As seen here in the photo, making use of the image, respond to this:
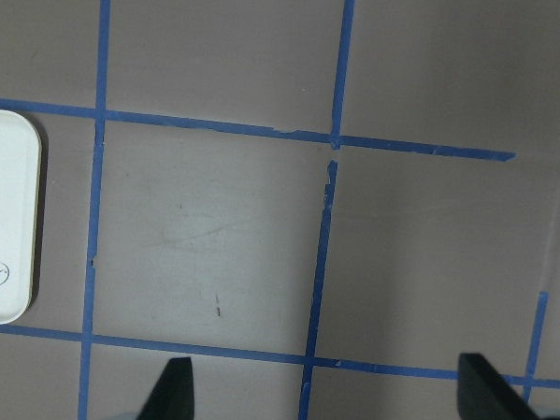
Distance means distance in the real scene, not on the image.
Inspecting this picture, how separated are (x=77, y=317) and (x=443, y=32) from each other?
0.483 meters

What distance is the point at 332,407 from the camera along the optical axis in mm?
478

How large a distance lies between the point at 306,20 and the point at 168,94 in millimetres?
156

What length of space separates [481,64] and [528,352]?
1.021 feet

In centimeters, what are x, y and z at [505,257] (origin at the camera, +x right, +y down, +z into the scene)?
(23.8, 5.0, 45.3)

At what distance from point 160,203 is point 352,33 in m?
0.261

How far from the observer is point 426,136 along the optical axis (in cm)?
44.0

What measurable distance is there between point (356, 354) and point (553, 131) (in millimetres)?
311

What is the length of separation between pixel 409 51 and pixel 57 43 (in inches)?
13.89

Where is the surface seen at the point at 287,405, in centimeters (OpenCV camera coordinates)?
(0.8, 21.6, 47.9)

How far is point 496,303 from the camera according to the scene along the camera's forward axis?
1.508 ft

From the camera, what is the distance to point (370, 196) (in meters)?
0.449

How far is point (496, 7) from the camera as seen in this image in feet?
1.388

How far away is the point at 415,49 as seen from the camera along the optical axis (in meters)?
0.430

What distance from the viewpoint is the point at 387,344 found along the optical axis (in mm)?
468

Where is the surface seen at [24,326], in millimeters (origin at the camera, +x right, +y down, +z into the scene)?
(-276, 127, 475)

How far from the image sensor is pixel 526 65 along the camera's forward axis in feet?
1.407

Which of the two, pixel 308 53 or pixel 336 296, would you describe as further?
pixel 336 296

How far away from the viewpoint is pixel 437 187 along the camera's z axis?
0.446 metres

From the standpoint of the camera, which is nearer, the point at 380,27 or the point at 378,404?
the point at 380,27
